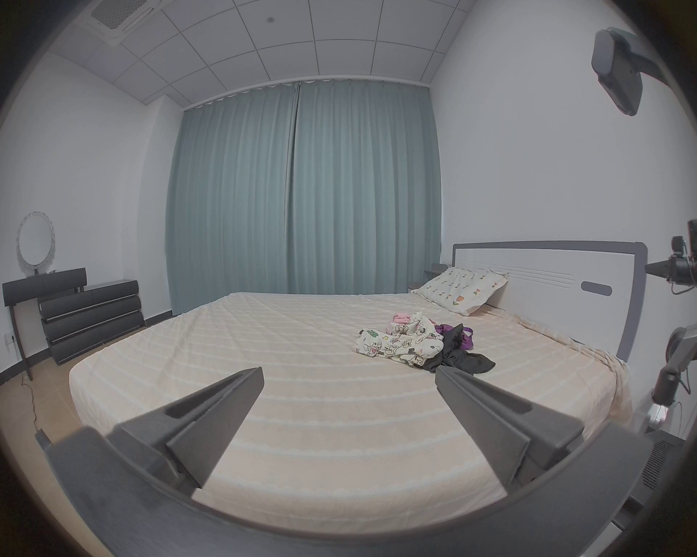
distance from camera to pixel column 359, row 234 (feet):
6
more remote of pixel column 402, row 287 and pixel column 346, row 433:
pixel column 402, row 287
farther from viewpoint pixel column 445, row 267 vs pixel column 294, row 418:
pixel column 445, row 267
pixel column 495, row 194 camera distance (feet):
3
